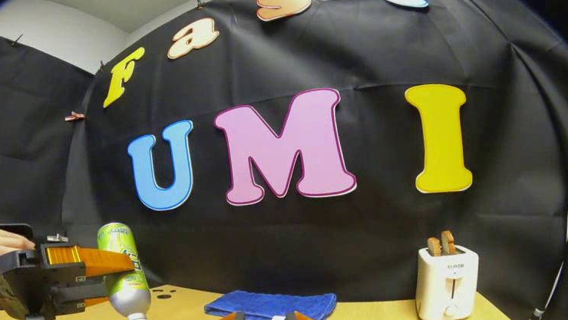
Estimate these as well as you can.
Q: How far is the spot at pixel (399,211) from where the picture was taken?
A. 538mm
B. 249mm
A: A
Q: I'd like to know which is nearer the camera: the spot at pixel (183,268) or the spot at pixel (103,315).
A. the spot at pixel (183,268)
B. the spot at pixel (103,315)
A: B
Q: When you look at this photo, can you tell me which of the two, the spot at pixel (265,227) or the spot at pixel (447,156), is positioned farther away from the camera that took it?
A. the spot at pixel (265,227)
B. the spot at pixel (447,156)
A: A
Q: Depth estimate for the spot at pixel (313,255), please.
A. 608mm
B. 350mm
A: A
Q: Give me the depth of the spot at pixel (89,88).
A. 1296mm
B. 2271mm
C. 3979mm
D. 6972mm
A: A
